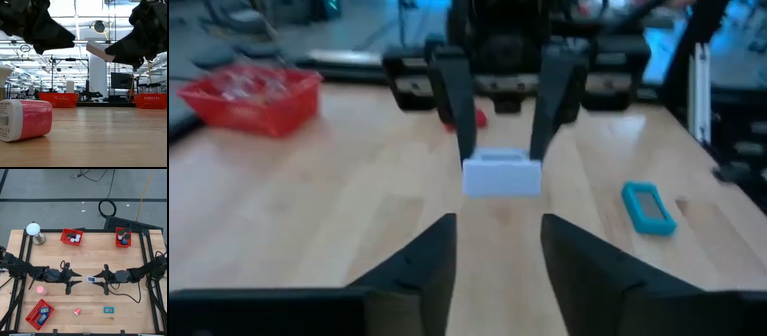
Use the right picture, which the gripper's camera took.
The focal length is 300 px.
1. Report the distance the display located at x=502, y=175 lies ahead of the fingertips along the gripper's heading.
approx. 1.1 in
